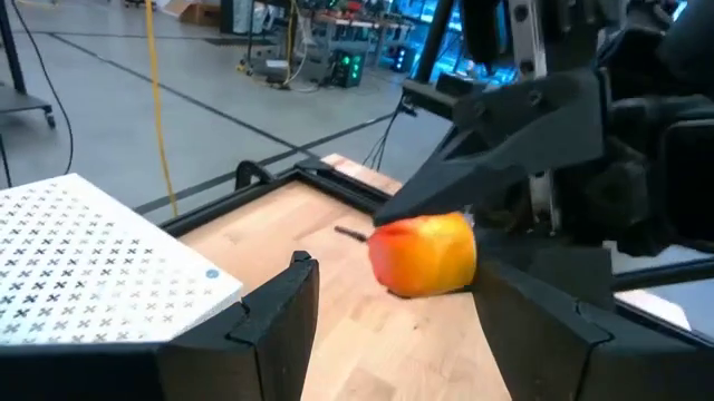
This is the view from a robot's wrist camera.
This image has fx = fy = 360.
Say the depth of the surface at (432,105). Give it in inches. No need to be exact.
42 inches.
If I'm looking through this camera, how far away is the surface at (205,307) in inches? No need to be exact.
10 inches.
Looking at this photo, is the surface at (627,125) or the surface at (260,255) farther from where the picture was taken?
The surface at (260,255).
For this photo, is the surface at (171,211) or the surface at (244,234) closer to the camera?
The surface at (244,234).
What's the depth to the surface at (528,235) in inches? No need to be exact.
6 inches.
